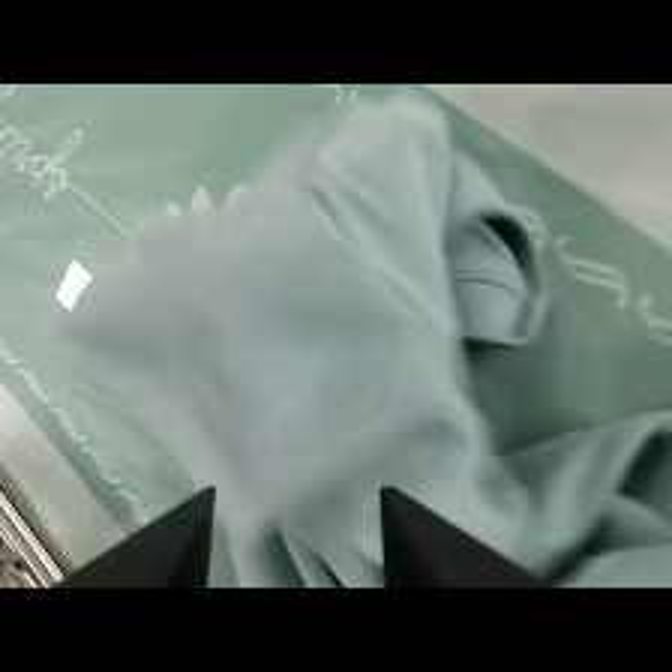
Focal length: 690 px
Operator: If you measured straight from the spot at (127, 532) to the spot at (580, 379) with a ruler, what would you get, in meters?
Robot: 0.268 m
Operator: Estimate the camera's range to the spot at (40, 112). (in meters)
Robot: 0.409 m
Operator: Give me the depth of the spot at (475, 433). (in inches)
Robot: 10.8 in
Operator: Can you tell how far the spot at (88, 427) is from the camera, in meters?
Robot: 0.413 m
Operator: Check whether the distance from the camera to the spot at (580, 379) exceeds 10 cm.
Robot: yes
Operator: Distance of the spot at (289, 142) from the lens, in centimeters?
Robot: 31.1 cm
